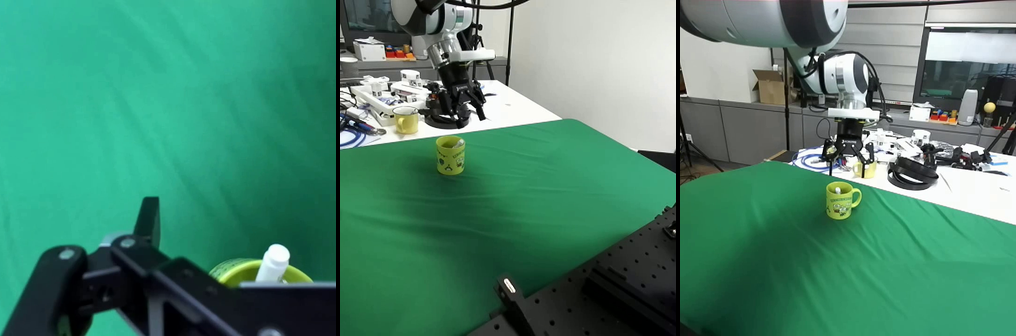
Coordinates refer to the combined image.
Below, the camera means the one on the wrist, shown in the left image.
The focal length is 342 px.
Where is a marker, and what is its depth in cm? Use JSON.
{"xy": [273, 263], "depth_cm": 19.8}
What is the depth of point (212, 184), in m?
0.33
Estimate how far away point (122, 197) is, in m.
0.33
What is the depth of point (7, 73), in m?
0.35
